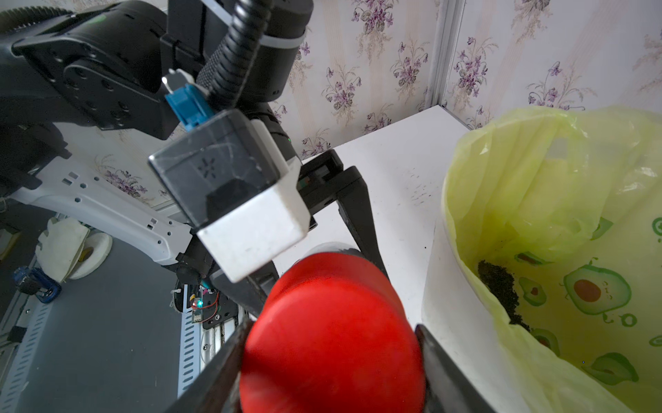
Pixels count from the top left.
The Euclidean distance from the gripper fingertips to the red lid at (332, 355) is 1.8 centimetres.
